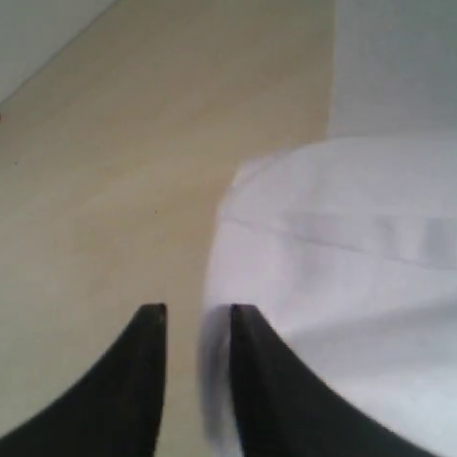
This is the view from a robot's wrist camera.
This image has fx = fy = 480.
How far must the jaws travel forward to reach the level of the shirt at (x=373, y=291) (inches)? Digits only. -> 2.6
Please check if the fingers are aligned to the shirt at (x=373, y=291) within 1.2 inches. -> No
